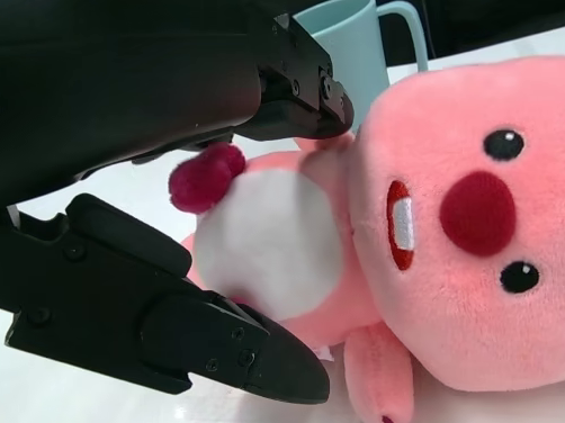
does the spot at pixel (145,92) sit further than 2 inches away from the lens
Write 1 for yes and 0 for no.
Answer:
1
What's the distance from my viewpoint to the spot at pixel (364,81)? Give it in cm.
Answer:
about 31.4 centimeters
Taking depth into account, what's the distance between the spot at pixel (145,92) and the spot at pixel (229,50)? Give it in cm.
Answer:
about 2.0 centimeters
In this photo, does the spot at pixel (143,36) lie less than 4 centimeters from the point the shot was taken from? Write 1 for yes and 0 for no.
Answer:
0
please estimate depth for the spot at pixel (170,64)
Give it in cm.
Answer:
about 7.2 centimeters
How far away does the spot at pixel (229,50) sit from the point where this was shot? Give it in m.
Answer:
about 0.082 meters
